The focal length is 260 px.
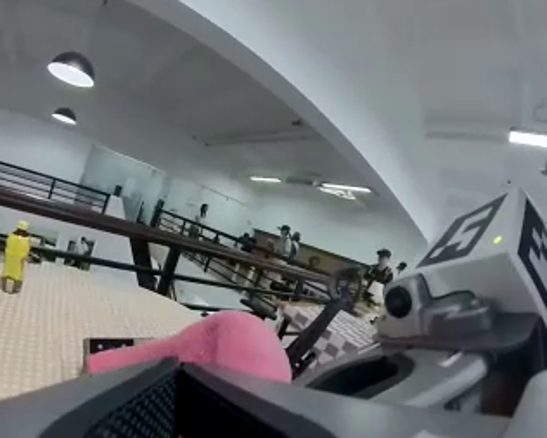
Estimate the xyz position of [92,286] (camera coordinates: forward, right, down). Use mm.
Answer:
(771, -647, 255)

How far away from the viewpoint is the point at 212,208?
7.176 meters

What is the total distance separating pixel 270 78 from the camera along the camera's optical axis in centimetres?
183.4

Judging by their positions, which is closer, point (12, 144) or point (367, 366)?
point (367, 366)

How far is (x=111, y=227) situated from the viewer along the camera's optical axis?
1.108 metres

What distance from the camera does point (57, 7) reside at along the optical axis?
241.8 centimetres

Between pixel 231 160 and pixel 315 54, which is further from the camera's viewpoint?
pixel 231 160

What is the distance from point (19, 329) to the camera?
366 millimetres

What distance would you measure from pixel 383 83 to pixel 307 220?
16.435 ft

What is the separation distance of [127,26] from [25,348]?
4648 mm

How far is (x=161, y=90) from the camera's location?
505.2 cm

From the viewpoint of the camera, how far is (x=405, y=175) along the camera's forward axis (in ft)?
12.987

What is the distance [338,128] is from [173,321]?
2.133m

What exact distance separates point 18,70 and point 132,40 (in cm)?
311.3

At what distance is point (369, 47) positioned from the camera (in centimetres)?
265.3

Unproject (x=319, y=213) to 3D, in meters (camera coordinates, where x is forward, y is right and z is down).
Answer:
(7.636, 1.288, -0.147)

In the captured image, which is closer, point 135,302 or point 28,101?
point 135,302

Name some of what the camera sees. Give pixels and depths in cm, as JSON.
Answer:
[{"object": "yellow bottle", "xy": [18, 257], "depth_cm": 45.7}]
